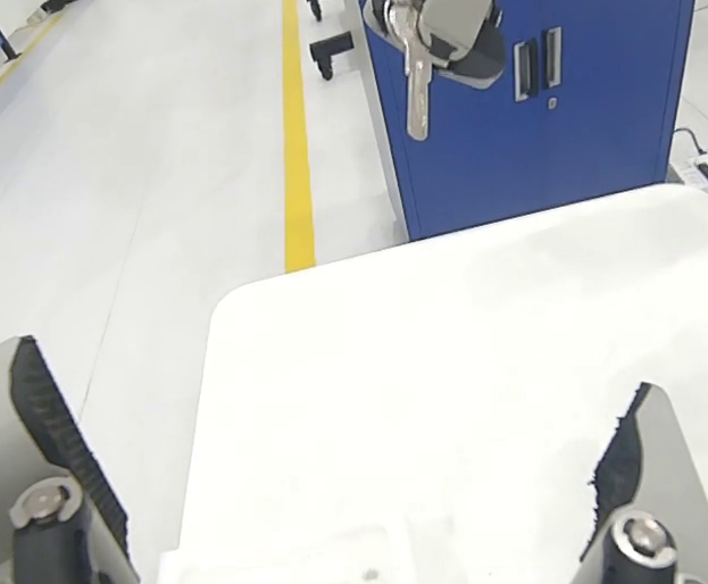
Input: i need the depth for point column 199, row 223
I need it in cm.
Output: 206
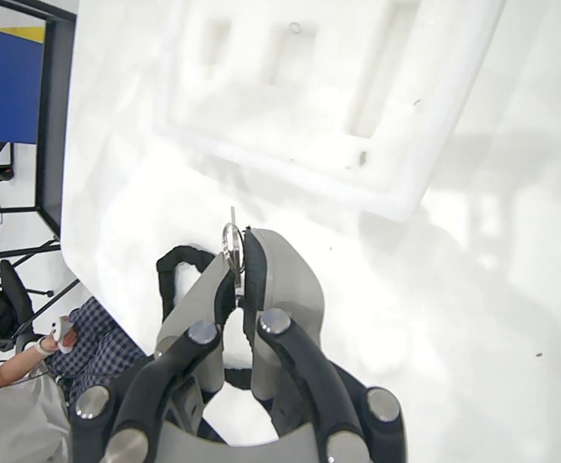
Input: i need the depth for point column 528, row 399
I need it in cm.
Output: 22
